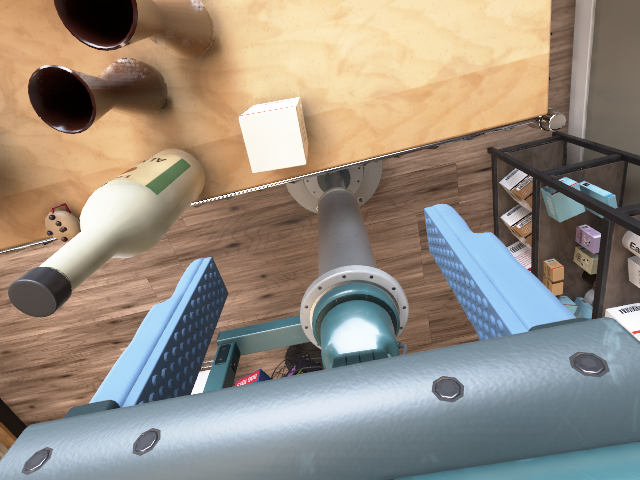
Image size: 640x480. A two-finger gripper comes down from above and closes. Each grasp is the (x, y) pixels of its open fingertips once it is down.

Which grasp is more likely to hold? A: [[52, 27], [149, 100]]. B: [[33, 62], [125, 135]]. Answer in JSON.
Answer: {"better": "B", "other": "slips"}

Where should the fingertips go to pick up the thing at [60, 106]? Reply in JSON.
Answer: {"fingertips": [[67, 48], [104, 139]]}

